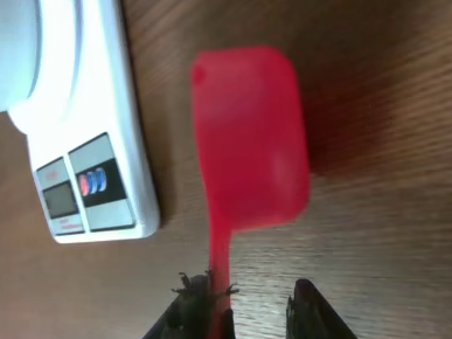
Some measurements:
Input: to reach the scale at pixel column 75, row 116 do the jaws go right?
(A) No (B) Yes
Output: (A) No
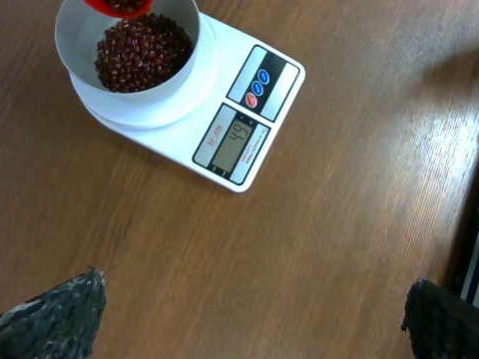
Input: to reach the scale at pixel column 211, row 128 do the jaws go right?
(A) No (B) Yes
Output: (A) No
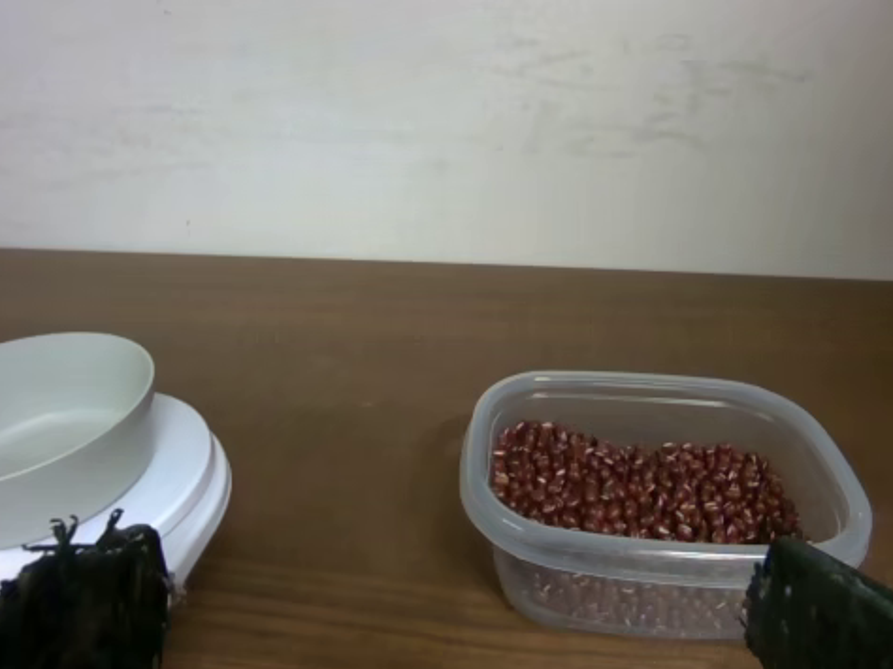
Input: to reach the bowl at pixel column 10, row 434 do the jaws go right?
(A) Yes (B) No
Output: (B) No
